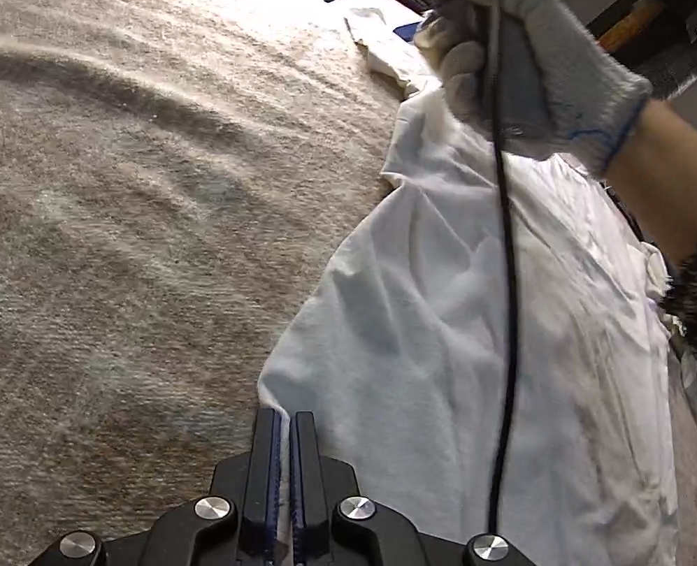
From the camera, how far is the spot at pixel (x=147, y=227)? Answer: Approx. 0.132 m
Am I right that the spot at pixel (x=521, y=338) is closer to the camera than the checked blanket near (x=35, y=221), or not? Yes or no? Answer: No
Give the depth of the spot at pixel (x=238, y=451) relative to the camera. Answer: Approx. 0.112 m
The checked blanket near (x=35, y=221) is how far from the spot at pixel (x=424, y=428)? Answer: Approx. 0.150 m
